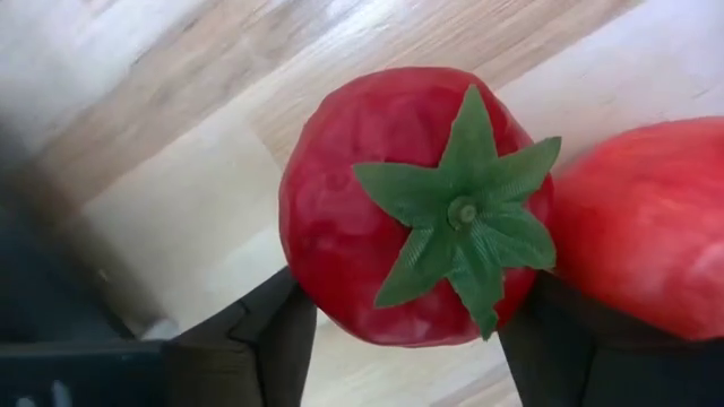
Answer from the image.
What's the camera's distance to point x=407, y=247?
Estimated at 0.068 metres.

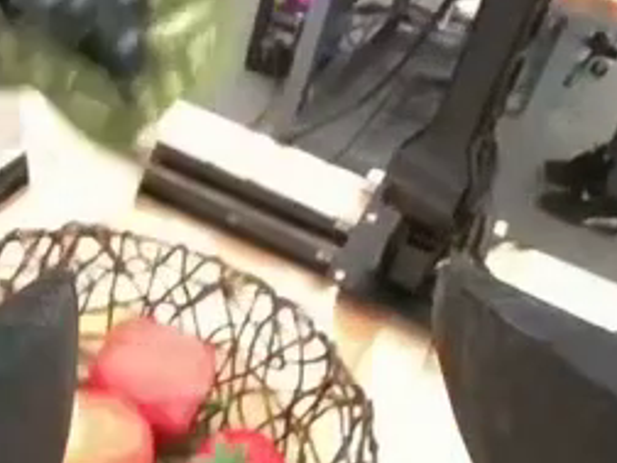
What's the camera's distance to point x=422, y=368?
Estimated at 0.707 metres.

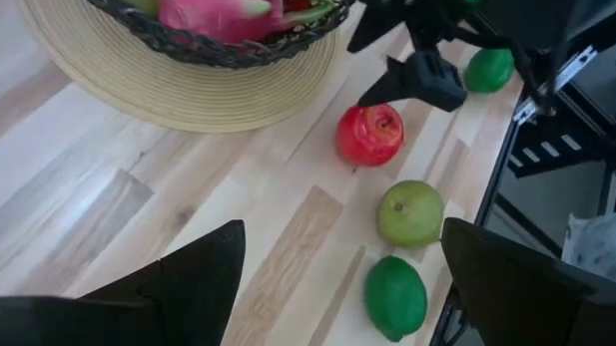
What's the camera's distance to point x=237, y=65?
Estimated at 0.327 metres.

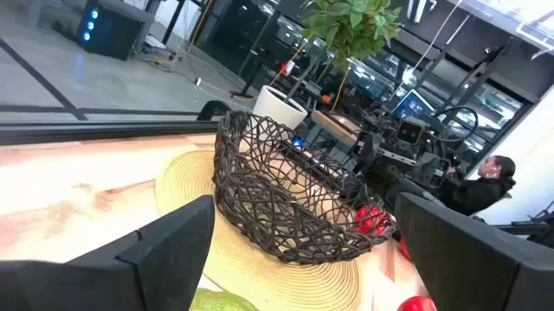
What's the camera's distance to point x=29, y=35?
Estimated at 2.612 metres.

